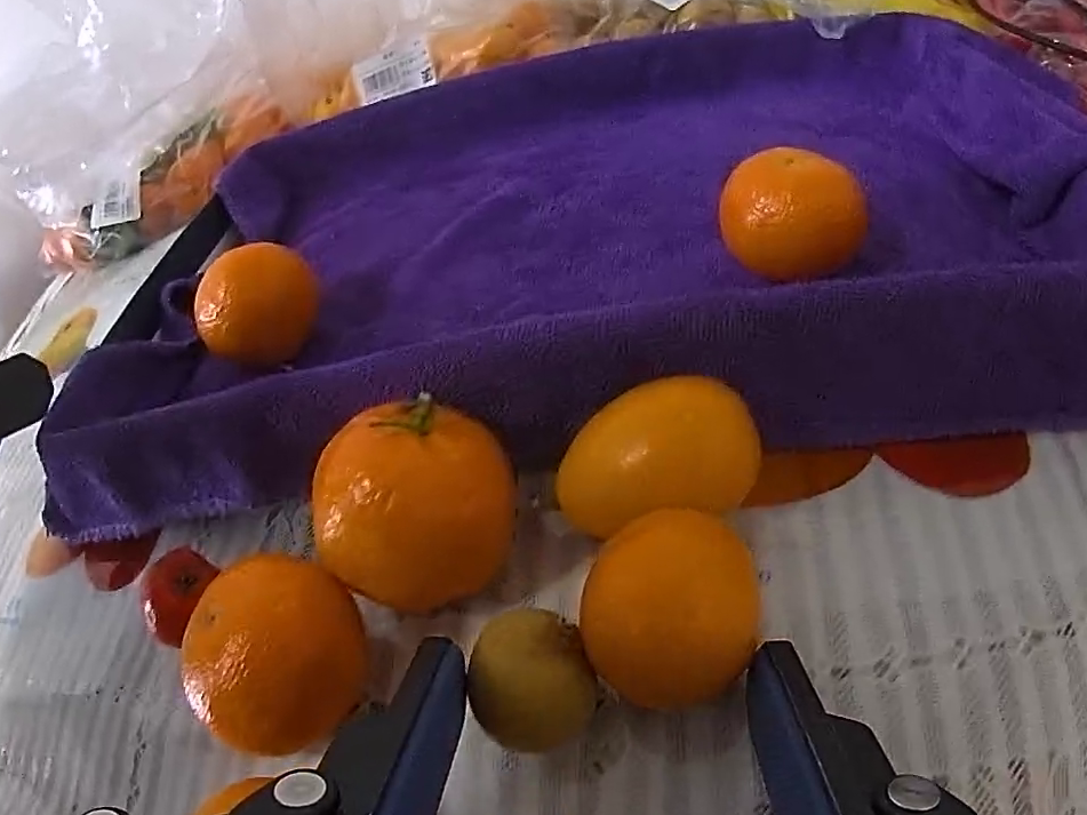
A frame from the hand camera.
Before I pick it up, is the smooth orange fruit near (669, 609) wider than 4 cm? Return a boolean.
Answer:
False
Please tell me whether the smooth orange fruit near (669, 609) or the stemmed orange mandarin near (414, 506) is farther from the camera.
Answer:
The stemmed orange mandarin
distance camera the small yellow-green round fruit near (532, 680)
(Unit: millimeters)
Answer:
109 mm
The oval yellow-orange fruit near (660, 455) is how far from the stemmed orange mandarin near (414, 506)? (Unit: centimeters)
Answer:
4.6 cm
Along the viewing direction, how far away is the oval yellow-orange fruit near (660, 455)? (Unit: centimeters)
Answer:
12.7 cm
